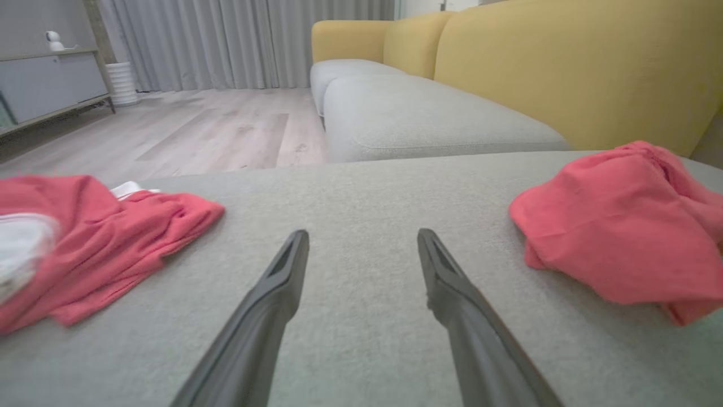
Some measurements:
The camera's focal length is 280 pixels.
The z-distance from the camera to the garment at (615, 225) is 14.9cm.
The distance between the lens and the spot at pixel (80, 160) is 137.1cm.
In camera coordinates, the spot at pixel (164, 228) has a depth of 21.7cm.
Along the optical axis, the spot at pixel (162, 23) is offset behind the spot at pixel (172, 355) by 262.9cm.
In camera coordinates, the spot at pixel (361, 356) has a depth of 15.4cm.
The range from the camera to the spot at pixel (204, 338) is 16.2cm.
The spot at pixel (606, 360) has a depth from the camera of 15.3cm.
